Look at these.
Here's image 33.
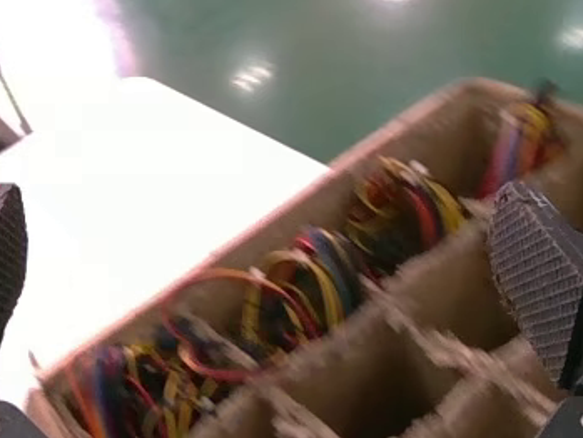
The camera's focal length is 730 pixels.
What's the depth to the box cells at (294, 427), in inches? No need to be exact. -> 16
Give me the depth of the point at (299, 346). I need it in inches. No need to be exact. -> 18
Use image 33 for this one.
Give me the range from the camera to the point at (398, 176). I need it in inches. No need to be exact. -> 19
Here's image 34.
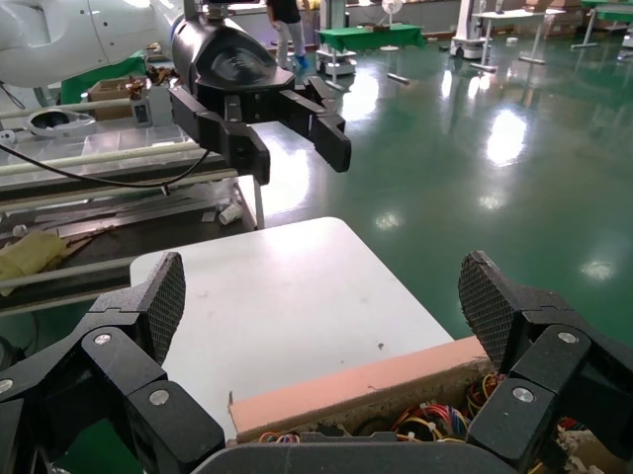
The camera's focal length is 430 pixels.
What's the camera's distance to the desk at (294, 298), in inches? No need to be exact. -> 38
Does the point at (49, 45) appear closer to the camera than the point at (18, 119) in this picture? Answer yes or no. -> Yes
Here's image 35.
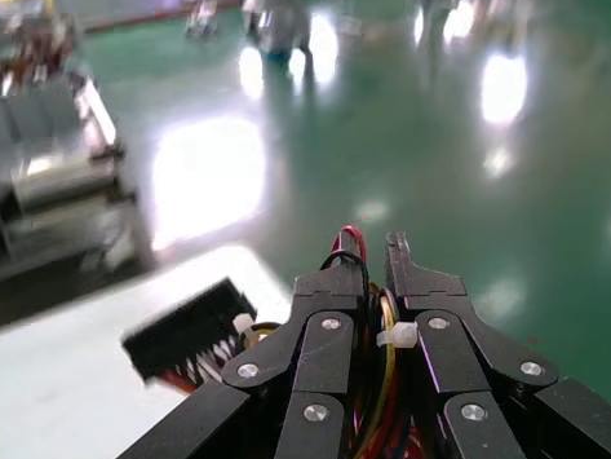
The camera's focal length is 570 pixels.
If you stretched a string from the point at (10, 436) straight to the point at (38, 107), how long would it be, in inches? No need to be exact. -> 45
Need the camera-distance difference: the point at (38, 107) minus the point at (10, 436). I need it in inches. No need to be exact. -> 33
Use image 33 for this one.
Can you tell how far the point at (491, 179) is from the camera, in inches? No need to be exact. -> 20
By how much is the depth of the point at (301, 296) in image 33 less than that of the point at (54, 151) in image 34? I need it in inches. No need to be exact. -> 37
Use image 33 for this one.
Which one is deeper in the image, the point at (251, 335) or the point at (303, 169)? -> point at (303, 169)
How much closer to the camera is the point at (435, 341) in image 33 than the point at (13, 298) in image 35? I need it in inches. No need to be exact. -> 51
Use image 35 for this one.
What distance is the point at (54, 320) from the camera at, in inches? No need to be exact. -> 44
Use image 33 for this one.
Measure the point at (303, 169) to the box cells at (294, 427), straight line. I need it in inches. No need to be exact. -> 24
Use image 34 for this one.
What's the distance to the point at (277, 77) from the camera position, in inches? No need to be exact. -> 13
